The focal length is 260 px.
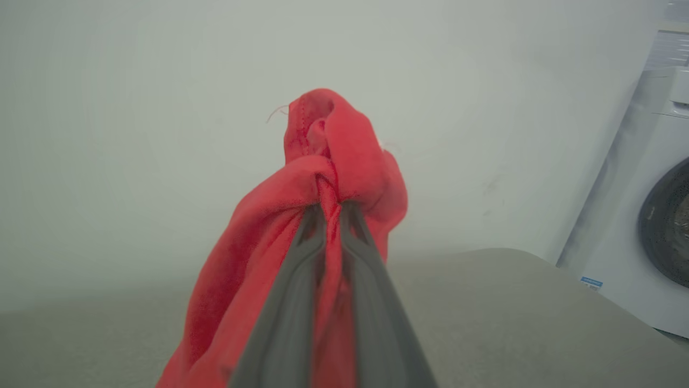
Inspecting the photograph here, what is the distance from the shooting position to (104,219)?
1.525ft

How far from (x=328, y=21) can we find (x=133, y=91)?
1.163ft

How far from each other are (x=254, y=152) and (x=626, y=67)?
3.649 feet

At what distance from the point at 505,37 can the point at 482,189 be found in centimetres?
38.1

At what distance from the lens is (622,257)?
811 millimetres

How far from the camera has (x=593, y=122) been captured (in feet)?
2.596

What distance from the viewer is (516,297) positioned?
1.528ft

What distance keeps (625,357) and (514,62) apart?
620 mm

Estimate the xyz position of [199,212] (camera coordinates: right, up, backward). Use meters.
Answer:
(-0.281, -0.052, -0.514)

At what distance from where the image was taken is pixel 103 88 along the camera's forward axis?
40.6 cm

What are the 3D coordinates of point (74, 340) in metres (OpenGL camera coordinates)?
(-0.326, -0.189, -0.298)

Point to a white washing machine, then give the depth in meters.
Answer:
(635, 215), 0.771 meters

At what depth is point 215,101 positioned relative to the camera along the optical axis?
463 mm

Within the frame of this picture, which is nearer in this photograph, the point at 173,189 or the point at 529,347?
the point at 529,347

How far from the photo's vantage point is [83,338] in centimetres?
30.3

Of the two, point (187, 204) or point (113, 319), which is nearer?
point (113, 319)

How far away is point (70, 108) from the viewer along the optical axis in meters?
0.399
